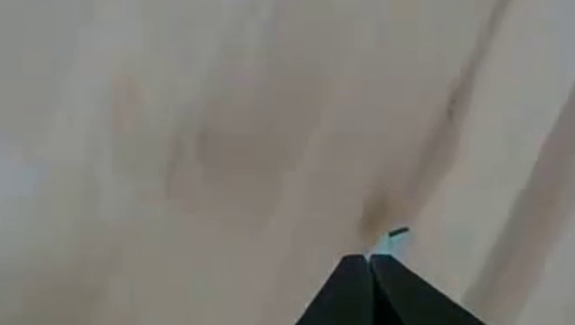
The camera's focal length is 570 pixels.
the sachet at x=397, y=237 distance to camera:
23.6 centimeters.
the point at x=515, y=108 distance from lens:
23.6 centimeters.
the point at x=34, y=9 z distance from camera:
21.6 centimeters.
distance between the point at x=515, y=108 and the sachet at x=397, y=237:
7.3 centimeters.
the point at x=298, y=279 to the point at x=73, y=87 dist:
11.6 centimeters.
the point at x=410, y=207 depth from viewpoint:
23.5 centimeters.
depth to the point at x=298, y=279:
23.4 centimeters.
lens-to-point at x=2, y=256 distance:
22.2 centimeters.
